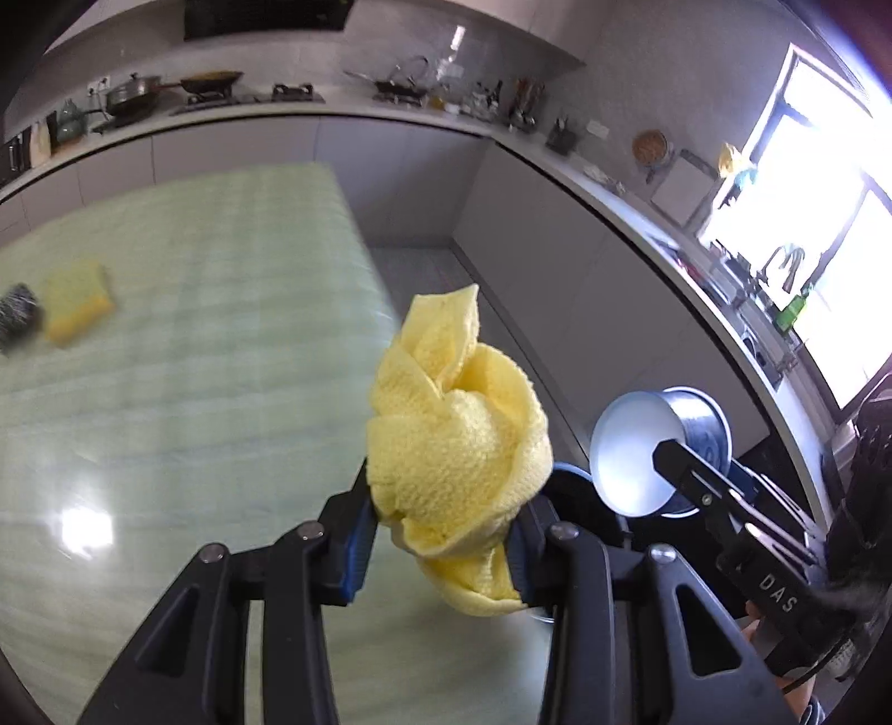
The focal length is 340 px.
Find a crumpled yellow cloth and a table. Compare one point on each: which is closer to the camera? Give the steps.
Crumpled yellow cloth: pixel (454, 441), depth ≈ 8.9 cm
Table: pixel (184, 346), depth ≈ 18.4 cm
Depths: 8.9 < 18.4
Answer: crumpled yellow cloth
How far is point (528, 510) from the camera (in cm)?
8.5
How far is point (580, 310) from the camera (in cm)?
120.6
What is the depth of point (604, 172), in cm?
140.8
